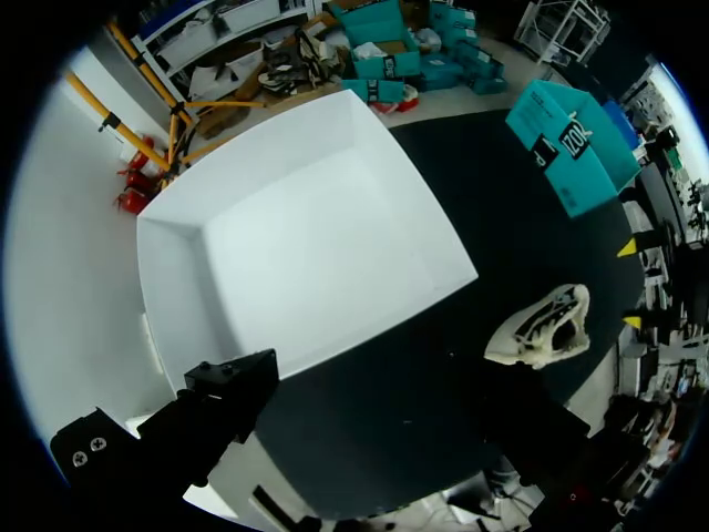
From this vantage point, how far off is the shoe at [543, 326], in cm? Return JSON.
=> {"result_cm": 25.6}
dist the white box at [300, 233] to the shoe at [543, 326], in cm? Return JSON.
=> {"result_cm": 39.9}
Report the depth value at the spot at [469, 253]. I need it in cm. Return JSON.
=> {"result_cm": 35.5}
quick q: the white box at [300, 233] under 72 centimetres from the cam? Return JSON.
=> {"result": true}
is the spot at [215, 226] closer than 20 centimetres to the camera
Return JSON.
=> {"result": false}
